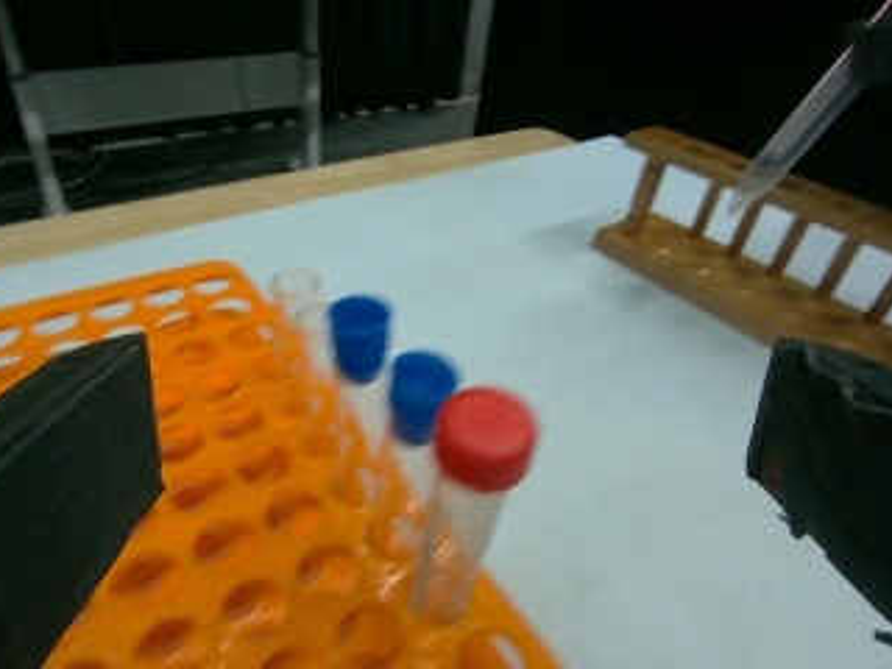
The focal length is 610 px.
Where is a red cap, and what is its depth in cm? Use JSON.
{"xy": [489, 430], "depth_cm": 12.1}
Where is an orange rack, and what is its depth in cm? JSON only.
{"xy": [249, 583], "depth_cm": 16.9}
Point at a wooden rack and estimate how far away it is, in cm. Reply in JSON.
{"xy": [745, 288], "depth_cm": 38.4}
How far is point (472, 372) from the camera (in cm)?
32.1
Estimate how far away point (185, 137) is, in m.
2.150
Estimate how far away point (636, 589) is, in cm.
22.8
